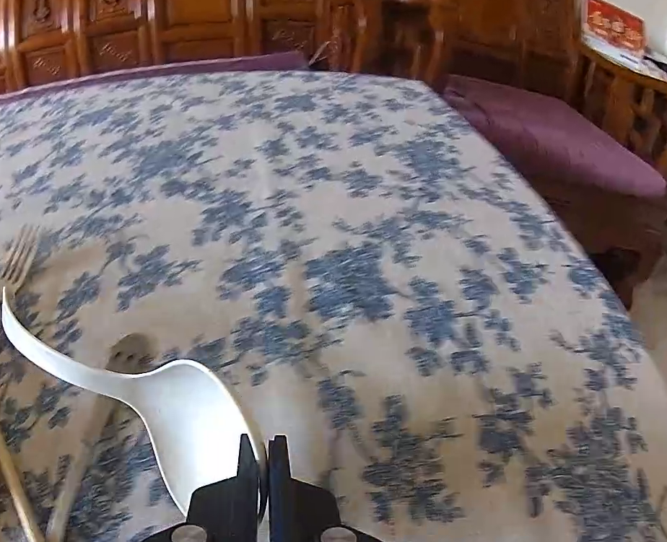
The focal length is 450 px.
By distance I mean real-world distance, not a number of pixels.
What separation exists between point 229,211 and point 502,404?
0.206 m

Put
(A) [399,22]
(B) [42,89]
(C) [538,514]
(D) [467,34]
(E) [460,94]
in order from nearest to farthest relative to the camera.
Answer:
(C) [538,514] < (A) [399,22] < (E) [460,94] < (B) [42,89] < (D) [467,34]

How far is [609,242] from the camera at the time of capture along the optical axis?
870mm

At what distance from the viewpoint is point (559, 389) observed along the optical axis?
0.204m

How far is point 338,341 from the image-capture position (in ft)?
0.696

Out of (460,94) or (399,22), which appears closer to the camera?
(399,22)

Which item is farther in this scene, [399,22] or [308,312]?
[399,22]

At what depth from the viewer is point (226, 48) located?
1.098 m

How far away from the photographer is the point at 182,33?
1057mm

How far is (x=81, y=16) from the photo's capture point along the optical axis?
968mm

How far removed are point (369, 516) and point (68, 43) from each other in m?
1.367

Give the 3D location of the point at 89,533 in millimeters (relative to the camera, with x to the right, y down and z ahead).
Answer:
(-87, 95, 123)

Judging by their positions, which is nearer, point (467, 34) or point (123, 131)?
point (123, 131)

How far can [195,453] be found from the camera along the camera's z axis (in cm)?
13.3

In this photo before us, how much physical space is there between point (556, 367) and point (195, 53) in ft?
3.918

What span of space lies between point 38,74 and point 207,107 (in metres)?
0.992

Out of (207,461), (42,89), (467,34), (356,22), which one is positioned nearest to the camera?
(207,461)

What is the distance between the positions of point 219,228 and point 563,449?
23.3cm

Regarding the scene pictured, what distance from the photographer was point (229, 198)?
0.304 meters

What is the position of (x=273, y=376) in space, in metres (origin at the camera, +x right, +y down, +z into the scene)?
(-0.026, 0.047, 0.192)

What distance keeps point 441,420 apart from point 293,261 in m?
0.123

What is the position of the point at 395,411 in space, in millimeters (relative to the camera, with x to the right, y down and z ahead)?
(28, 59, 185)

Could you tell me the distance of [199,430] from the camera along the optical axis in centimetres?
13.3
